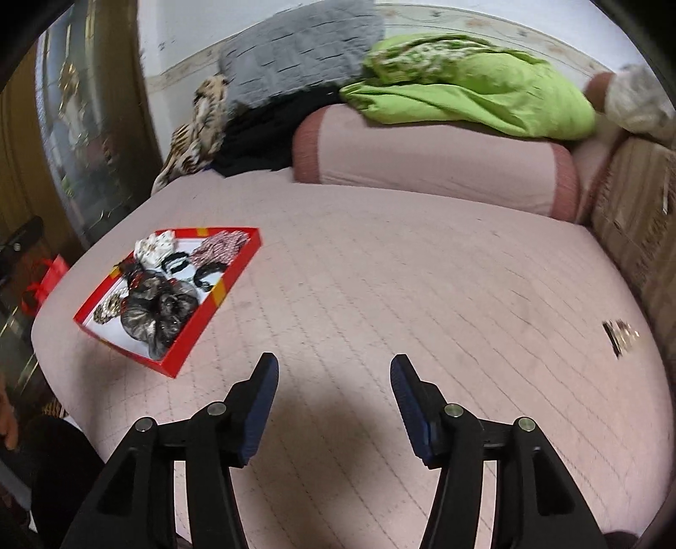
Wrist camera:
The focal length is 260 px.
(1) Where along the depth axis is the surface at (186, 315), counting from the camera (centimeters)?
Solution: 25.7 centimeters
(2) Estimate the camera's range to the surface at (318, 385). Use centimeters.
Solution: 23.0 centimeters
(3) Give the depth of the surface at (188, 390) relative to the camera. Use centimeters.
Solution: 22.3 centimeters
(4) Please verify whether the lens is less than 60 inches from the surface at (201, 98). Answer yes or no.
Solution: yes
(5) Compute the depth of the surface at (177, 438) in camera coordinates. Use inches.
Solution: 2.4 inches
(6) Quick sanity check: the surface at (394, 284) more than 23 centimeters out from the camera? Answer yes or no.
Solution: yes
